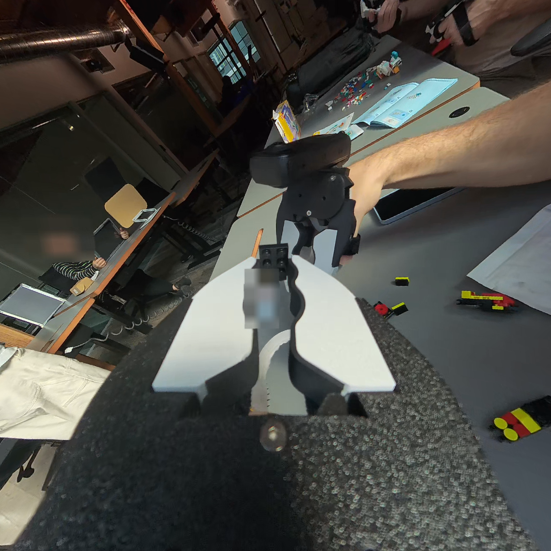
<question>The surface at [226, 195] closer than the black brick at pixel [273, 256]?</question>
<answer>No</answer>
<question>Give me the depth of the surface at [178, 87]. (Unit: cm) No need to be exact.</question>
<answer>It's roughly 432 centimetres from the lens.</answer>
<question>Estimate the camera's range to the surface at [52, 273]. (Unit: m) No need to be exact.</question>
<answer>The depth is 2.23 metres.</answer>
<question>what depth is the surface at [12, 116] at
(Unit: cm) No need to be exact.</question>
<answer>316 centimetres or so.</answer>
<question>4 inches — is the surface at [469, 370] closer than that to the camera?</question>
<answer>No</answer>
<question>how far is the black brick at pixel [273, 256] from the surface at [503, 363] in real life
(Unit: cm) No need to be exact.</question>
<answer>Somewhere around 25 centimetres.</answer>
